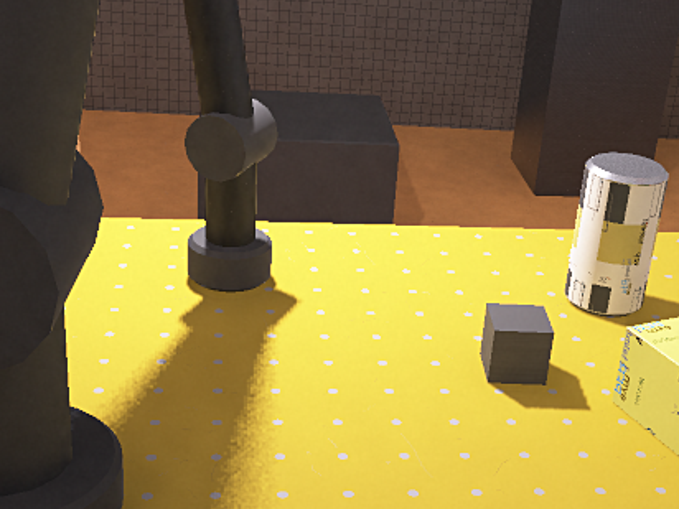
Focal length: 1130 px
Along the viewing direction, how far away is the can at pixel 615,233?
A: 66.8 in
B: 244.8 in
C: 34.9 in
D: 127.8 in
C
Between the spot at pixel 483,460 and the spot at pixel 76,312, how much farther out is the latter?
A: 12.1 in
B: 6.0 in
B
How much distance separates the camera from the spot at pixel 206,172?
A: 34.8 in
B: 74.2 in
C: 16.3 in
A
